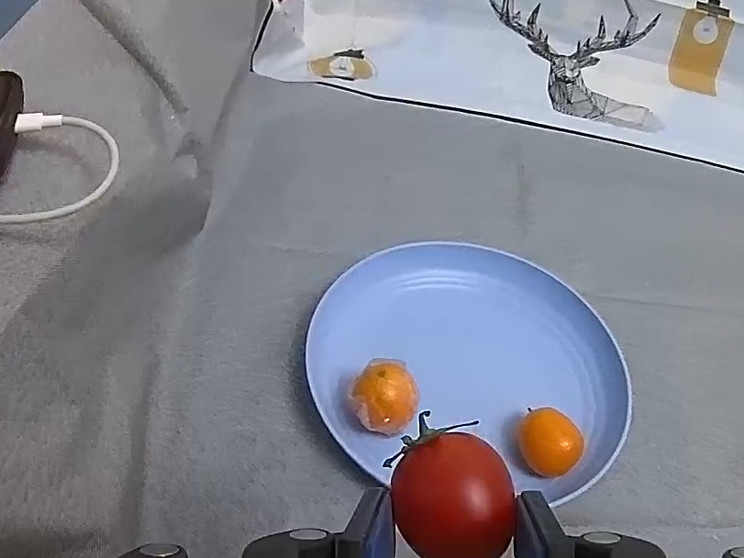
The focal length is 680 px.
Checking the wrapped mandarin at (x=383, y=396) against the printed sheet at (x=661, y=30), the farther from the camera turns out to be the printed sheet.
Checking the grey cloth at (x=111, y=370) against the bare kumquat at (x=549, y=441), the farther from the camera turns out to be the bare kumquat.
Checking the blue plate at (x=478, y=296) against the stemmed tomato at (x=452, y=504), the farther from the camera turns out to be the blue plate.
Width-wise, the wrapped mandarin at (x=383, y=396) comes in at four centimetres.
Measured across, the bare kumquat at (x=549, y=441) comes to four centimetres.
